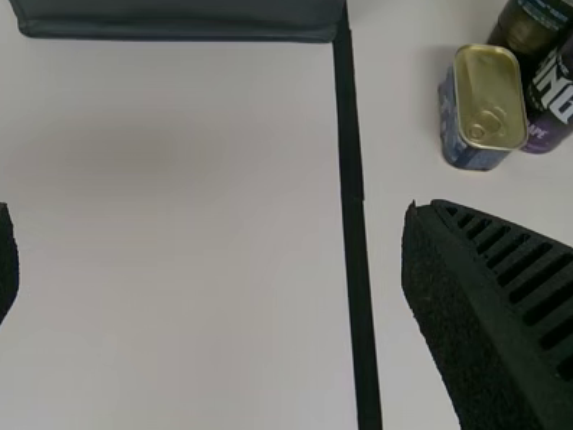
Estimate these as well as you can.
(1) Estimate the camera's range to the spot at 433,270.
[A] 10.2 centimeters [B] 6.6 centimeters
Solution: [A]
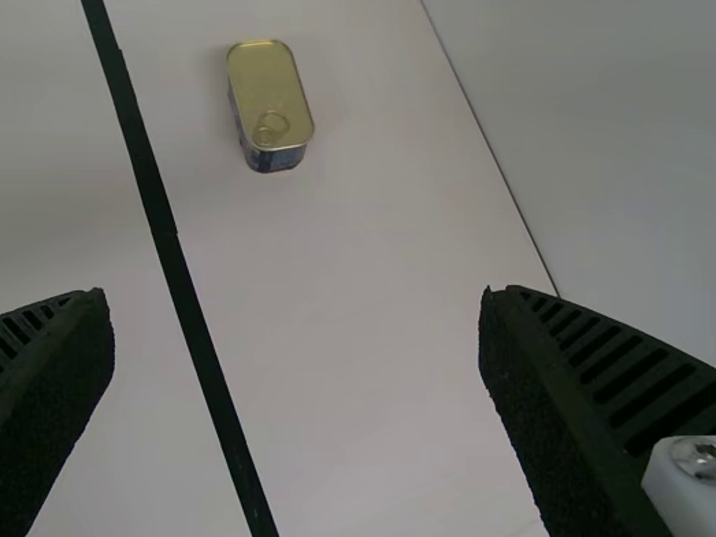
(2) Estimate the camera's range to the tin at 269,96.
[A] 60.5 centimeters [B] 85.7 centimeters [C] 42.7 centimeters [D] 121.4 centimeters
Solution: [C]
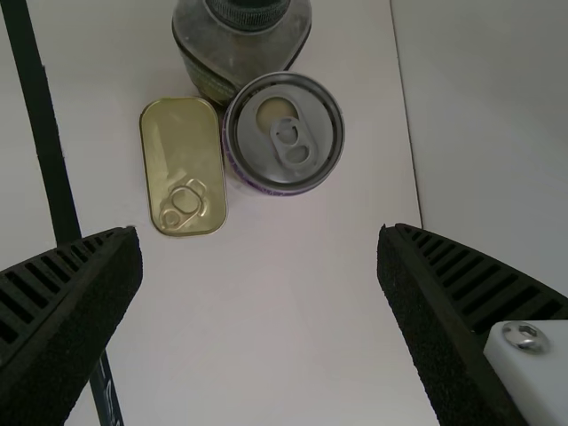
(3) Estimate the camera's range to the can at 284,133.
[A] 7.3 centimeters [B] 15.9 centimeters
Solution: [B]
